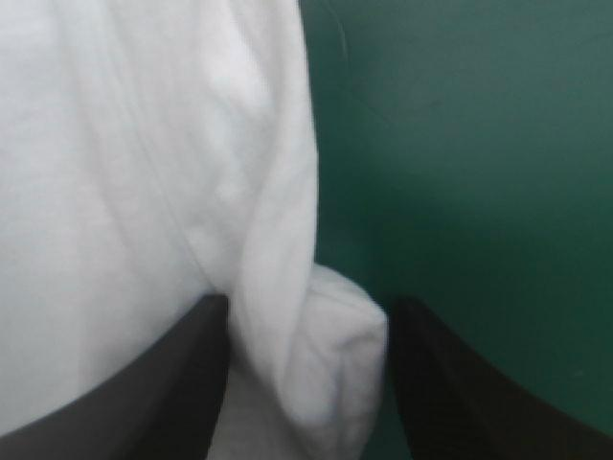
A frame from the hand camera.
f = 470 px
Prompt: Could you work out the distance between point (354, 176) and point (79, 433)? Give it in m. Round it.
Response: 0.07 meters.

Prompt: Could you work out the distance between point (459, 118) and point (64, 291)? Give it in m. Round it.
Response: 0.10 meters.

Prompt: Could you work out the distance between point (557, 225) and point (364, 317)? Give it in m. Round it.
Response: 0.05 meters.

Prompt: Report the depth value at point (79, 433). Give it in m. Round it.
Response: 0.06 meters.

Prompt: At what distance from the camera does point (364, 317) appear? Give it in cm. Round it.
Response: 11 centimeters.

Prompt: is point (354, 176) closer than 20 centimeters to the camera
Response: Yes.

